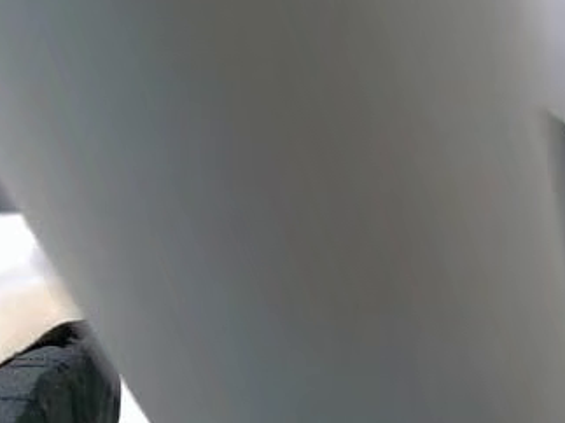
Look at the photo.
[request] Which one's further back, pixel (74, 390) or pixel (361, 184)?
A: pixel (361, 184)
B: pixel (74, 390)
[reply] B
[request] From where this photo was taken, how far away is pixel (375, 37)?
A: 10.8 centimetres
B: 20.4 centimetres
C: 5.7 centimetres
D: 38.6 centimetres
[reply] C
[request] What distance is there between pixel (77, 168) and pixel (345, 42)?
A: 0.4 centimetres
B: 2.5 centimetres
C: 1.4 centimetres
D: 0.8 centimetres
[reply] B
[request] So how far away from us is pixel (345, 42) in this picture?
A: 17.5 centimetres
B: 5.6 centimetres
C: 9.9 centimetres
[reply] B
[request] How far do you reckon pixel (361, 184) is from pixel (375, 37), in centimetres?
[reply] 1.1 centimetres
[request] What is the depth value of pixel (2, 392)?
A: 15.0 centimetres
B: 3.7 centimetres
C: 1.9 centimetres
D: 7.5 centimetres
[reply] D
